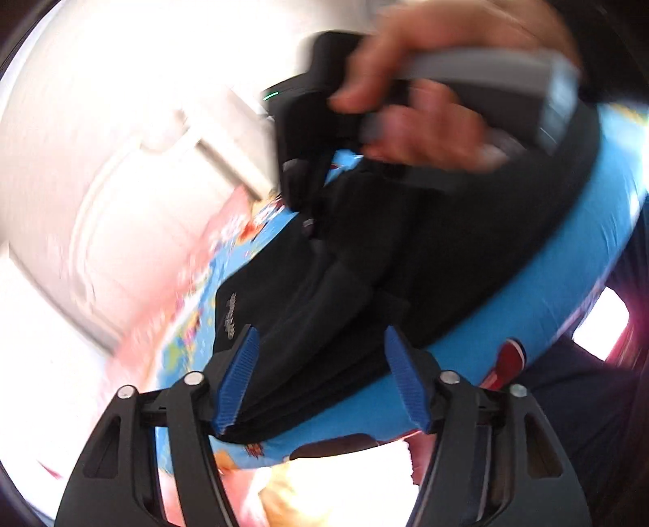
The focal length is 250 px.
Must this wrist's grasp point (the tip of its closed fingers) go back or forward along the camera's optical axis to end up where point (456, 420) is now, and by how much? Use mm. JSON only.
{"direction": "back", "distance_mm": 82}

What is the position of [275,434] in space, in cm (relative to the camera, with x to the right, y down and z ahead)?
(-3.7, 12.9, 15.7)

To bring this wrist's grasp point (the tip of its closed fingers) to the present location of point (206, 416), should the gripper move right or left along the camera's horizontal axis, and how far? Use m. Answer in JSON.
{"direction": "left", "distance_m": 0.033}

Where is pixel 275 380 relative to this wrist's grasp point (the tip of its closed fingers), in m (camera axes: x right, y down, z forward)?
(-0.029, 0.034, 0.008)

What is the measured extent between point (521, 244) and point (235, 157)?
3.178 feet

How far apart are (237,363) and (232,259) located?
0.474 meters

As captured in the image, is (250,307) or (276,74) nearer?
(250,307)

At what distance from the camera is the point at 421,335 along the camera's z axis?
136 millimetres

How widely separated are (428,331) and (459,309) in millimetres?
23

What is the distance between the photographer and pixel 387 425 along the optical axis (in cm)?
11.8

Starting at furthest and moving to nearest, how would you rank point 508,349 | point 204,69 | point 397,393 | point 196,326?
point 204,69 → point 196,326 → point 397,393 → point 508,349

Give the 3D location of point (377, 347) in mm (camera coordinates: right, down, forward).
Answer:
(31, 47, 139)

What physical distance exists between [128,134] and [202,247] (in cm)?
67.8

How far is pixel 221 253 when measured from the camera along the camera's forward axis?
25.87 inches

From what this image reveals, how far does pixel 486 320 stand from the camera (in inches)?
4.73

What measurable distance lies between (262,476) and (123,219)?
1249mm

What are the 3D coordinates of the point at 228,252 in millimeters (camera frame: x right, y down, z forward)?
(-239, -35, 597)

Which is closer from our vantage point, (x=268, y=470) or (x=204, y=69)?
(x=268, y=470)

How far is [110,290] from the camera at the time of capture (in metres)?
1.062

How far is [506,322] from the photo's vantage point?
0.111 m

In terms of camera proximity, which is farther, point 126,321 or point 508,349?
point 126,321

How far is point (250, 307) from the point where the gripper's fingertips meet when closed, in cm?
13.0

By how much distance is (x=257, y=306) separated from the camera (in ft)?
0.756

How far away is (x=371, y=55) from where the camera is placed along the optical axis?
0.095 metres

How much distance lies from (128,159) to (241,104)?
0.558 meters

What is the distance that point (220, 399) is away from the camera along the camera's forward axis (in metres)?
0.064

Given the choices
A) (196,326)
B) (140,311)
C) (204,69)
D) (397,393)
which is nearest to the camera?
(397,393)
